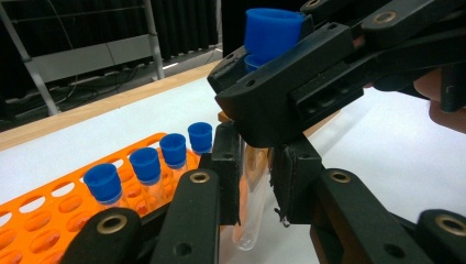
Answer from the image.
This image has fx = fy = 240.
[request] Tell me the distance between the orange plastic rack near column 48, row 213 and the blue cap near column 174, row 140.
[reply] 12.9 centimetres.
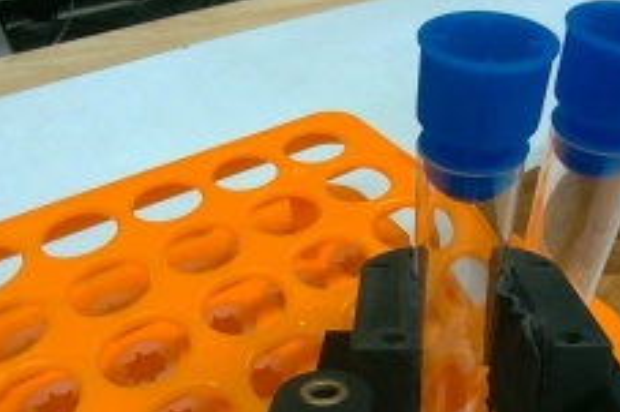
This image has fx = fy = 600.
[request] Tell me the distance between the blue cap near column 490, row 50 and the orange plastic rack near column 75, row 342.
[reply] 10.4 centimetres.
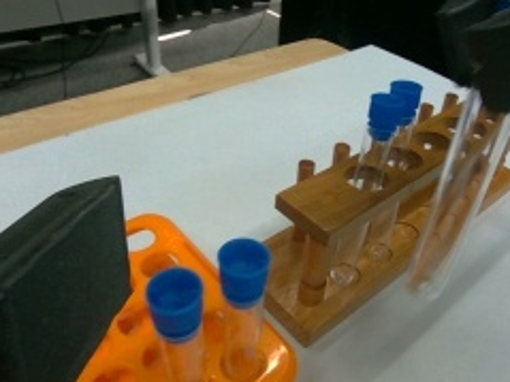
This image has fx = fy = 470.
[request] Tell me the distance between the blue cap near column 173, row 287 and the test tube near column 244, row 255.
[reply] 2.4 centimetres.
